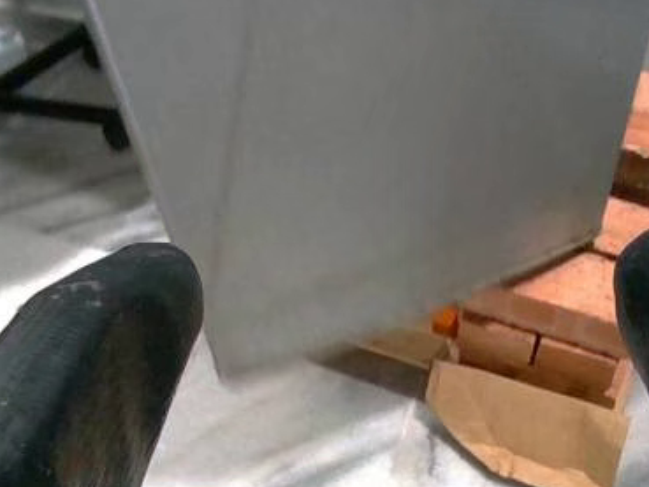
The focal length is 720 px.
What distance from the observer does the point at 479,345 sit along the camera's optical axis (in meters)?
0.881

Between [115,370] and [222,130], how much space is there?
1.442 ft

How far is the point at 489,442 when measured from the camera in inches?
33.09

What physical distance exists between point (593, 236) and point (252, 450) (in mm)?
496

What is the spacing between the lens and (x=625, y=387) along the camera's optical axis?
2.823 feet

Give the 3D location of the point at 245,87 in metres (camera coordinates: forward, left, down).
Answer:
(0.486, 0.054, -0.106)

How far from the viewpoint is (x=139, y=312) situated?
8.0 cm

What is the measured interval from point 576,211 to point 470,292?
14.5 cm

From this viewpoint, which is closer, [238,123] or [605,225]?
[238,123]

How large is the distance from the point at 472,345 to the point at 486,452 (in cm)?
13.0

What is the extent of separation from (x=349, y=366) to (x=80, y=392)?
0.928 meters

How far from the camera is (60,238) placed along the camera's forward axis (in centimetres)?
121.1

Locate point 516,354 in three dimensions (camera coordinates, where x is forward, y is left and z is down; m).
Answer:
(0.861, -0.232, 0.135)

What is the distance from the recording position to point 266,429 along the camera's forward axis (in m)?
0.929

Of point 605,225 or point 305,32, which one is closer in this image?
point 305,32

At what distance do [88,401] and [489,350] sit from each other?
0.848 m

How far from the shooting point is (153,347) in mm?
86

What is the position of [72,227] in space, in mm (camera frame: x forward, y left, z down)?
(1225, 423, -27)

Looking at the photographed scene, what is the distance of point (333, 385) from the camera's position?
3.160 feet

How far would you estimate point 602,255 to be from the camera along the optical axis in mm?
824
